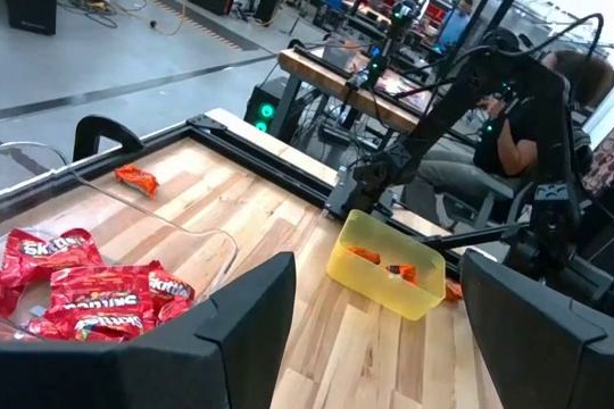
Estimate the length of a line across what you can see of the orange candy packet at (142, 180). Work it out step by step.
True span ≈ 6.6 cm
Edge pixels: (118, 168), (156, 188)
Span in pixels = √((156 − 118)² + (188 − 168)²) = 43 px
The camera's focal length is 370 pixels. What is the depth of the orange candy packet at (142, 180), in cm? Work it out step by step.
Depth = focal length × true span / span in pixels = 370 × 6.6 / 43 = 56.8 cm
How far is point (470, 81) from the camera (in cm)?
55.5
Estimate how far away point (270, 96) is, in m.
2.147
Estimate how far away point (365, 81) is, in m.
1.755
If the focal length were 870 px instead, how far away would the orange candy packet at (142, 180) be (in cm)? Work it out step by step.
Depth = focal length × true span / span in pixels = 870 × 6.6 / 43 = 133.5 cm
